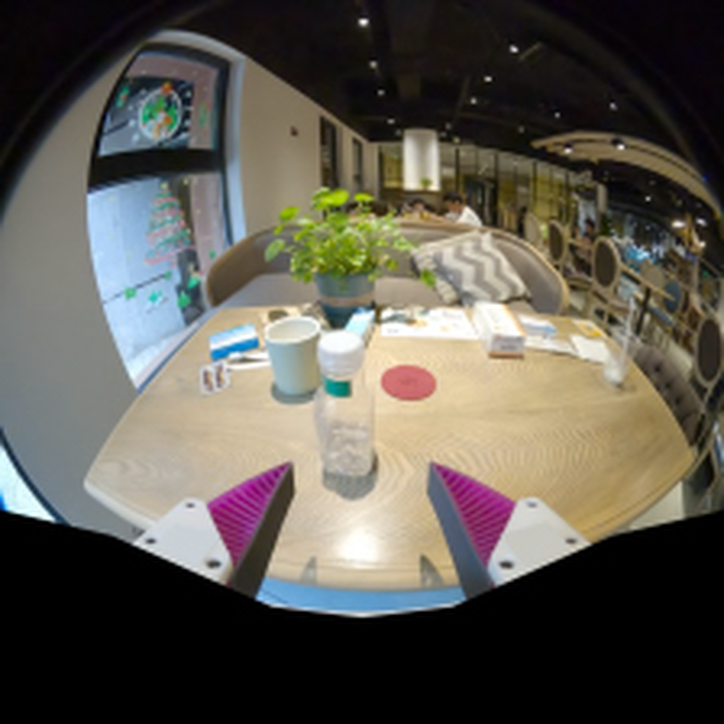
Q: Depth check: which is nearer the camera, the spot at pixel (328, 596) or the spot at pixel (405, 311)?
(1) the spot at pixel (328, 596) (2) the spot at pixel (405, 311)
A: 1
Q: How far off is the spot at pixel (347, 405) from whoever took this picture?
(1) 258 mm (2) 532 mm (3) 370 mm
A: 1
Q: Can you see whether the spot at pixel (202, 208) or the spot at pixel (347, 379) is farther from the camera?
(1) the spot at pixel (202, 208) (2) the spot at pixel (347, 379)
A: 1
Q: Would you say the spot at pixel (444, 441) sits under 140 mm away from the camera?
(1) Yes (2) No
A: 2
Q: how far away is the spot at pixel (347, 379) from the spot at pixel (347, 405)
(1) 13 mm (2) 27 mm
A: 2
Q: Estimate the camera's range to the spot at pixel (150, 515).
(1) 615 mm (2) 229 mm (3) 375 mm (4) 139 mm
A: 2
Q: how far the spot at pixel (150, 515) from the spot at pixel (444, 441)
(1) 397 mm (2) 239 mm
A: 1
